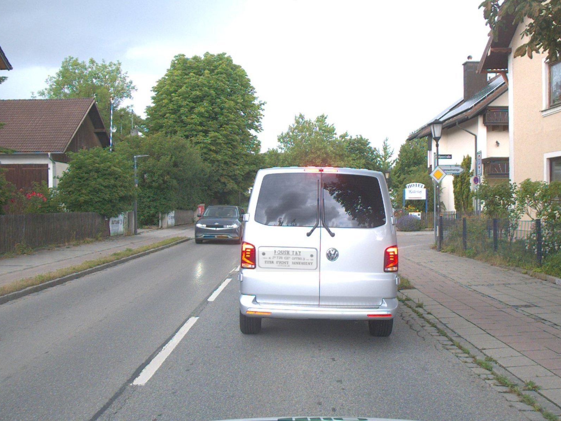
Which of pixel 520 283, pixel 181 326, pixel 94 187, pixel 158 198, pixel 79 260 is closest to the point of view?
pixel 181 326

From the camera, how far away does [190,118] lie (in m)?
46.7

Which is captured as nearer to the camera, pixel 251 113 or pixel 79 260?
pixel 79 260

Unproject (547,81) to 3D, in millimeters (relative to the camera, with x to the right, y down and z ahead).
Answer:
(8238, -3780, 17266)

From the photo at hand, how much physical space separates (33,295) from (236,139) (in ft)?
128

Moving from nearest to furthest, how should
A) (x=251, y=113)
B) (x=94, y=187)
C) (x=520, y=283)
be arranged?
(x=520, y=283)
(x=94, y=187)
(x=251, y=113)

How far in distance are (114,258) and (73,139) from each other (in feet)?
85.3

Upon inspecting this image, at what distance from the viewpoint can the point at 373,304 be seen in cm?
607

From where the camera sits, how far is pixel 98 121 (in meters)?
44.4

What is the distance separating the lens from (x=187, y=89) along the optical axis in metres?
47.6

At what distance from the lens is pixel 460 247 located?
1712 cm

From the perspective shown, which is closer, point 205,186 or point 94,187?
point 94,187

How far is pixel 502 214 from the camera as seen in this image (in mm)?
14911

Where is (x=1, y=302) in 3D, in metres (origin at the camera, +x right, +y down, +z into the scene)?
(-4.34, 1.36, 8.92)

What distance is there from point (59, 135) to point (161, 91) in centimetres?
1444

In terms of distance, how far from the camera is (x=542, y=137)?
17509mm

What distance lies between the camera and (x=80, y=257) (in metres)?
16.1

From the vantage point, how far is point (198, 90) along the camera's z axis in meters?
48.2

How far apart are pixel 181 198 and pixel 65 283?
93.4 feet

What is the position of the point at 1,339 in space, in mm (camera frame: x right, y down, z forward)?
(-3213, 1419, 6598)

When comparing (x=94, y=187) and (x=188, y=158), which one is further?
(x=188, y=158)

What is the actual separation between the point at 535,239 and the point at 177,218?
2959 centimetres

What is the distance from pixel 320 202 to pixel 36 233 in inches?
534
